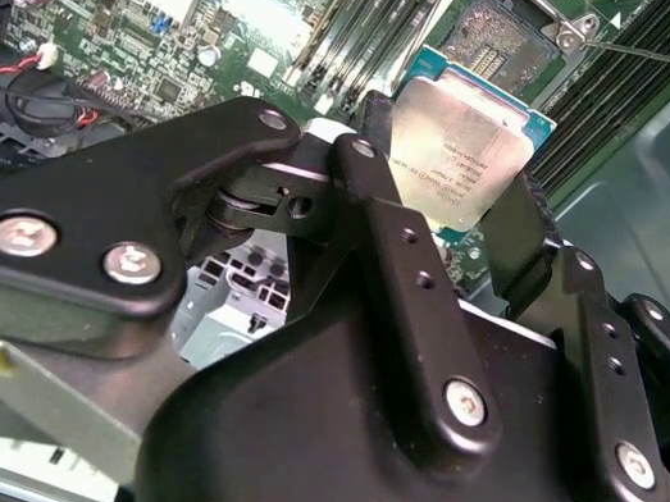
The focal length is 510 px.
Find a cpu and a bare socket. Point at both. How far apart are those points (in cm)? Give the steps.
Cpu: pixel (463, 154), depth ~ 15.2 cm
Bare socket: pixel (505, 32), depth ~ 25.2 cm
Difference in the image plane ~ 7.6 cm
Depth difference = 25.2 - 15.2 = 10.0 cm
Total distance = sqrt(difference in the image plane**2 + depth difference**2) = sqrt(7.6**2 + 10.0**2) = 12.6 cm
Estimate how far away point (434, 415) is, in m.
0.060
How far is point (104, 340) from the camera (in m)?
0.061
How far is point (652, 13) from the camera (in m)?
0.243
